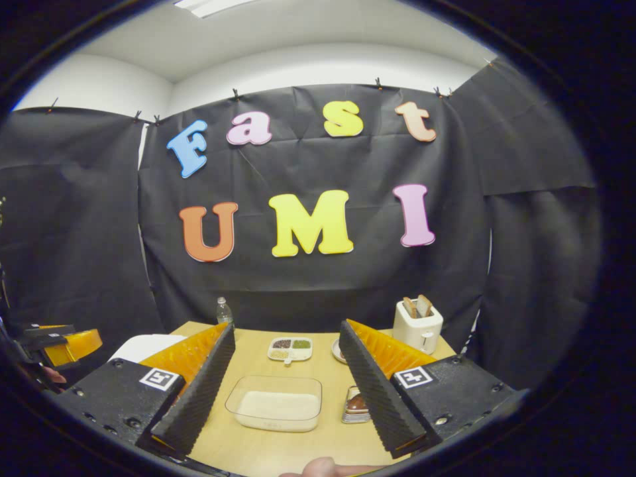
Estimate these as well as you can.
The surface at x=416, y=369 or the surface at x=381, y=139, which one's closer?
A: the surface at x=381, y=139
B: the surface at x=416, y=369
B
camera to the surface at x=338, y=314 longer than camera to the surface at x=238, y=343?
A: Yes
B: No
A
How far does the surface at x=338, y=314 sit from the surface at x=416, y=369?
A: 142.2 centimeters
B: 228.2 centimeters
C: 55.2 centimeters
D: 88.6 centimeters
D
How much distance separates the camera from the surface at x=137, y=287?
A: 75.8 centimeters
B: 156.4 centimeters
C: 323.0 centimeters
A
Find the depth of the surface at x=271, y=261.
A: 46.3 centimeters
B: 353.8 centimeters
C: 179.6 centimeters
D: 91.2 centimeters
D
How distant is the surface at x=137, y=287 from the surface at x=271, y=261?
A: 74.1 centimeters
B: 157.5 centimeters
A
